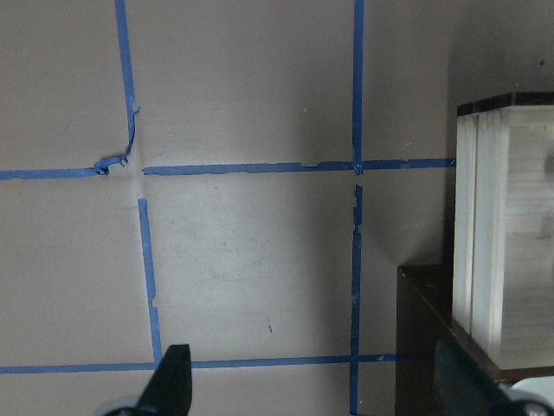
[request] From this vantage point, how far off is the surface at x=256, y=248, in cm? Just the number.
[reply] 42.5
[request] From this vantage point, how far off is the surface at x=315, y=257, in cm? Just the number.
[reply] 43.2
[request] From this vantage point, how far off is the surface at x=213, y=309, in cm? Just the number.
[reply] 43.4
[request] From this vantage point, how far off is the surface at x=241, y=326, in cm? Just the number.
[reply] 44.0
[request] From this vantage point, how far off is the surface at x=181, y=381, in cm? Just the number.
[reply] 13.3
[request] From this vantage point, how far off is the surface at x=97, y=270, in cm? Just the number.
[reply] 41.5
